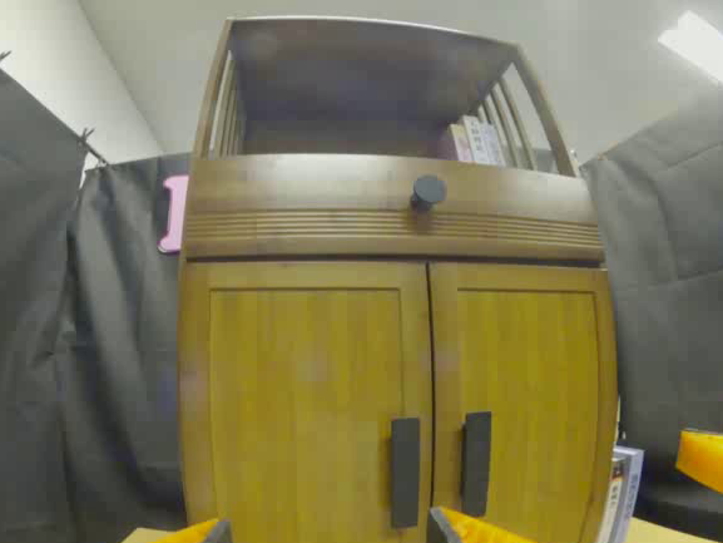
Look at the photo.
**How far is the wooden double-door shoe cabinet seen at [392, 235] from me, looking through this camera?
(A) 34.7cm
(B) 20.8cm**
(A) 34.7cm

**Tell me the distance from the viewpoint to the dark vertical handle seen at [404, 472].
(A) 19.2cm
(B) 12.9cm
(C) 28.6cm**
(C) 28.6cm

**The spot at pixel [602, 324] to the wooden double-door shoe cabinet seen at [392, 235], how far?
(A) 4.7cm
(B) 14.0cm
(C) 8.1cm
(D) 24.3cm**
(D) 24.3cm

